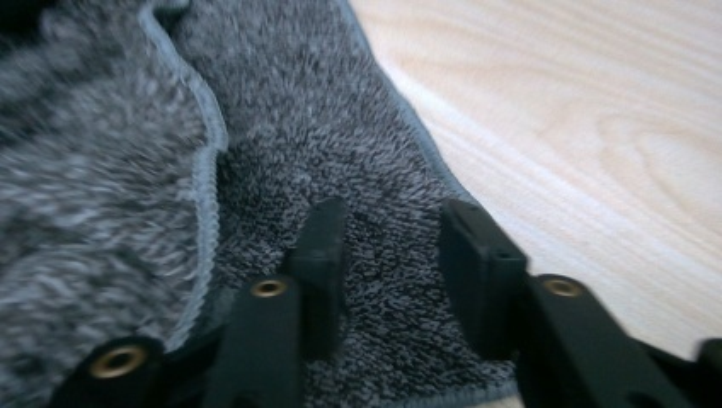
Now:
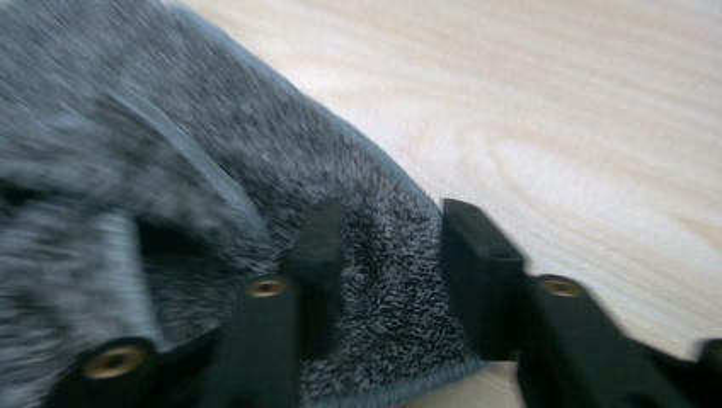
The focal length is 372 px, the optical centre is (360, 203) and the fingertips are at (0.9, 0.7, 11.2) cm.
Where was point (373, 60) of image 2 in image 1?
[505, 34]
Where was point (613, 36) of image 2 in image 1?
out of view
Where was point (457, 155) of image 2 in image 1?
[600, 144]
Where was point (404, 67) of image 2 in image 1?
[540, 46]
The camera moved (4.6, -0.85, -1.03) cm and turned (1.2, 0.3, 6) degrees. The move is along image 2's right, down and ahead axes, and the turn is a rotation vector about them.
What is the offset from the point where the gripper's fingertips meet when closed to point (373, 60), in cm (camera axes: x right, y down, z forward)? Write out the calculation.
Same point in image 1: (505, 34)
Lens distortion: small
Without the rotation = (505, 34) rotated by (-1.2, -0.3, -6) degrees = (484, 30)
Disparity in x = 484 − 373 = 111 px
Pixels from centre = 484 − 360 = 124 px
Depth = (focal length × move right − pixels from centre × move ahead) / disparity = (372 × 4.6 − 124 × (-1.03)) / 111 = (1711.2 − (-127.72)) / 111 = 1838.92 / 111 = 16.6 cm
Right of the camera = (x − centre x) × depth / focal length = (373 − 360) × 16.6 / 372 = 0.6 cm
Down from the camera = (y − centre y) × depth / focal length = (60 − 203) × 16.6 / 372 = -6.4 cm
Offset = (right, down, depth) − fingertips = (0.6, -6.4, 16.6) − (0.9, 0.7, 11.2) = (-0.3, -7.1, 5.4) cm
Would the fingertips close on that exact spot? no
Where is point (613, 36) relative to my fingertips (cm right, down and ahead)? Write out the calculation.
Same point in image 1: out of view, so can't triangulate
Depth by eye ≈ 16.4 cm
Right of the camera ≈ 11.3 cm
Down from the camera ≈ -7.5 cm
Offset = (right, down, depth) − fingertips = (11.3, -7.5, 16.4) − (0.9, 0.7, 11.2) = (10.4, -8.2, 5.2) cm
Would the fingertips close on that exact spot? no
